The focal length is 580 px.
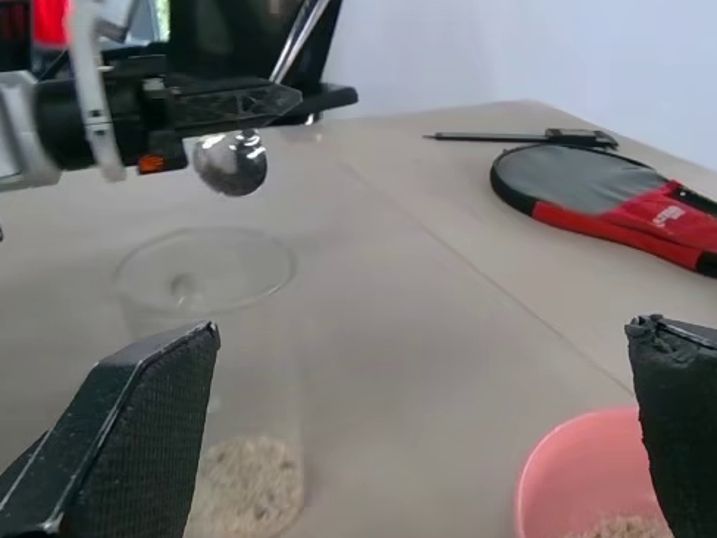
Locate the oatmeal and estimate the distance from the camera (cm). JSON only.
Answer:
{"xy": [246, 488], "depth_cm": 26.6}

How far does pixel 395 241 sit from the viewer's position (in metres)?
0.483

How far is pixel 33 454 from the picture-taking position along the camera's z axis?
2.42 inches

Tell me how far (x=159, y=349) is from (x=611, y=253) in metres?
0.460

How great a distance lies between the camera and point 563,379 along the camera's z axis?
335 millimetres

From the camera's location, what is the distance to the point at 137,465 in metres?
0.067

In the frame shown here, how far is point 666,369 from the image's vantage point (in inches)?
3.27

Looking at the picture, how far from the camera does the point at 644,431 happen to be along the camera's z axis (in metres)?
0.090

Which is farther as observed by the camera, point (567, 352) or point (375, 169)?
point (375, 169)

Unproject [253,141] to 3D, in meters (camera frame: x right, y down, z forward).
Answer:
(-0.063, -0.077, 0.357)

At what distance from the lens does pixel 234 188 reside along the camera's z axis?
36.5 centimetres

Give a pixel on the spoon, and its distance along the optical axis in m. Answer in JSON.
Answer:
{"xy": [231, 162], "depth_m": 0.351}

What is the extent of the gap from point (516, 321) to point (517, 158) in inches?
10.99

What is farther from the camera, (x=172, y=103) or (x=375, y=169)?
(x=375, y=169)

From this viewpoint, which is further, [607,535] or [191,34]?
[191,34]

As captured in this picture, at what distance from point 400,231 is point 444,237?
0.038 metres

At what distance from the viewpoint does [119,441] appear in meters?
0.064

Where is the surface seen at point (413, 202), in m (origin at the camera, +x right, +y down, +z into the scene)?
(0.053, -0.063, 0.555)
